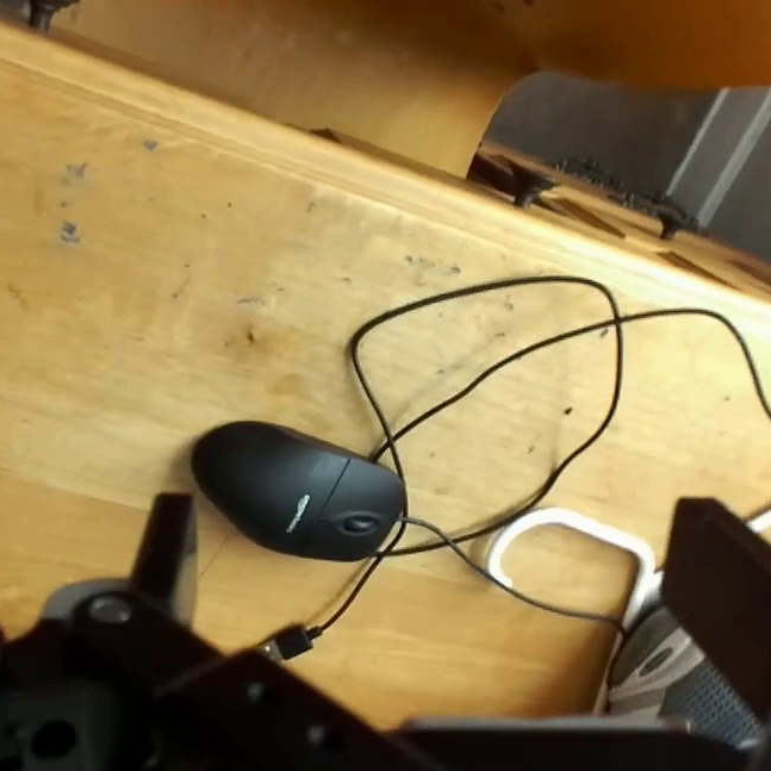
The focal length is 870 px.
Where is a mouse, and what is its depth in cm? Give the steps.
Position in the image: (292, 489)
Edge pixels: (190, 455), (391, 531)
Size in pixels = sqrt((391 - 190)^2 + (531 - 455)^2) = 215 px
True size ≈ 10.5 cm
Distance = focal length * true size / size in pixels = 870 * 10.5 / 215 = 42.5 cm
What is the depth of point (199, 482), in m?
0.425
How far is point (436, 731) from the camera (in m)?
0.096
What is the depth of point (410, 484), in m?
0.452
